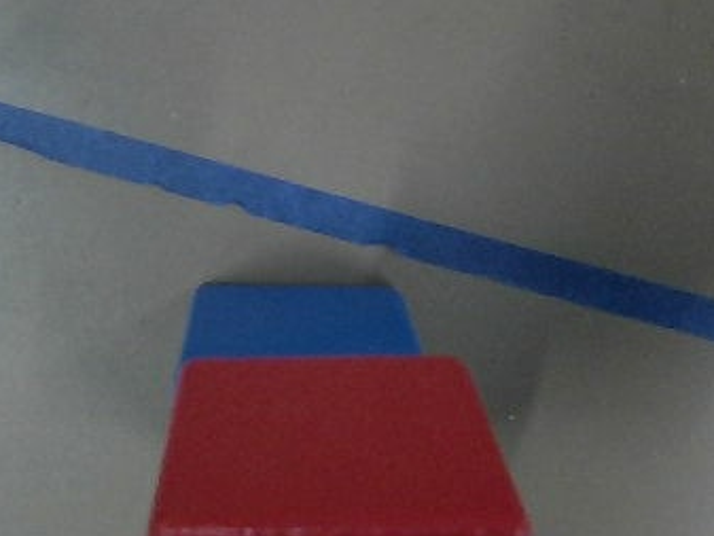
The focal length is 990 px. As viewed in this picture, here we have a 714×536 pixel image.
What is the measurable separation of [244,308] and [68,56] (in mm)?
67

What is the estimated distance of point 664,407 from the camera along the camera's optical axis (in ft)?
0.813

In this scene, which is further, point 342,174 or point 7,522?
point 7,522

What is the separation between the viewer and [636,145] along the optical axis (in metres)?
0.224

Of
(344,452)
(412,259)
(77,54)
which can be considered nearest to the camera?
(344,452)

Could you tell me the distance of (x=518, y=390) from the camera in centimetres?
24.3

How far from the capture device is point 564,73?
217mm

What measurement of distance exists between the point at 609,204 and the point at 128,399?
0.121 metres

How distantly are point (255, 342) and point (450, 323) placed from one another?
0.054m

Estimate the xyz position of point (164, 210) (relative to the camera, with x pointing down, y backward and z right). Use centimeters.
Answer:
(-1.3, -22.0, -4.4)

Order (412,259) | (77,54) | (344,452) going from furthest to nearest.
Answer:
(412,259)
(77,54)
(344,452)

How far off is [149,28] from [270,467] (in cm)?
10.7

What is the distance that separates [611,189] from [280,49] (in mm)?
80

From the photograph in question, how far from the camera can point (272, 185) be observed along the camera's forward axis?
0.220m

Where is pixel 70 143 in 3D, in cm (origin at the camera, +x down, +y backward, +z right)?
(-2.8, -21.3, -6.3)

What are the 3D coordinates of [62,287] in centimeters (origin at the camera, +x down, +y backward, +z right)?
(0.5, -22.5, -6.9)

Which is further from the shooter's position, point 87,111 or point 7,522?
point 7,522

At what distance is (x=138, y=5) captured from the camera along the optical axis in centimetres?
20.4

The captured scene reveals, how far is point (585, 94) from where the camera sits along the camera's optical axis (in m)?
0.219

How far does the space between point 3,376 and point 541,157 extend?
13.6cm

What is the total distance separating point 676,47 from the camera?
0.218 metres

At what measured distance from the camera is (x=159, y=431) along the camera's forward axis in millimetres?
240

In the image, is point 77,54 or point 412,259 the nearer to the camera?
point 77,54
